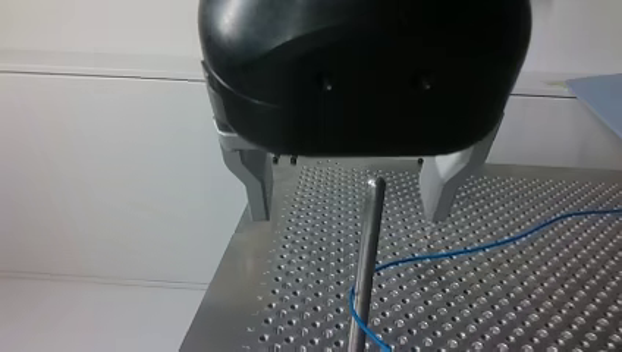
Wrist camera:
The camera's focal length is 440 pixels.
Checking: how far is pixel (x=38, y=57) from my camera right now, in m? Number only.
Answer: 1.25
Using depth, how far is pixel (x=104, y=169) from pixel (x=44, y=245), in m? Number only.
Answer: 0.38
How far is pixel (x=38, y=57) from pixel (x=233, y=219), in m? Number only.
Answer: 0.71
